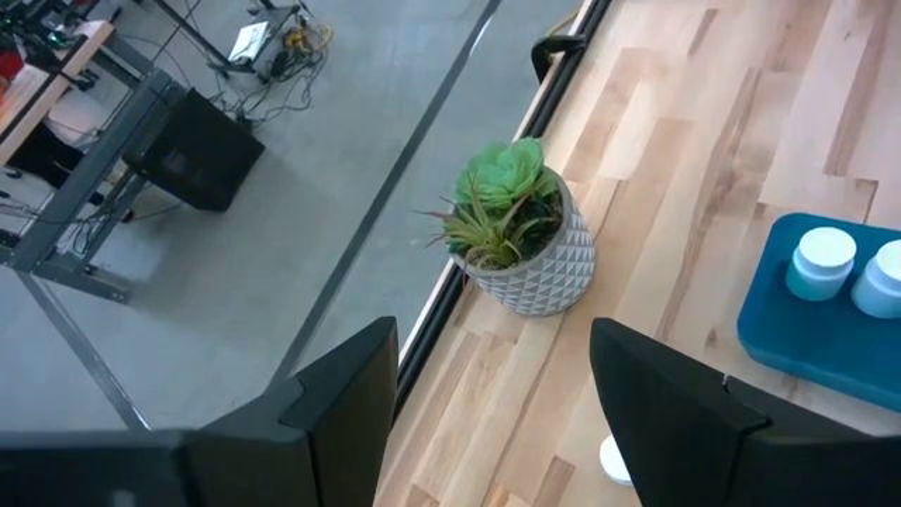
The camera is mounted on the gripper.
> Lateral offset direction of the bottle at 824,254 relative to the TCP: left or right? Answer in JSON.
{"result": "right"}
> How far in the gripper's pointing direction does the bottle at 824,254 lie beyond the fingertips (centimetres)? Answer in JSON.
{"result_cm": 24}
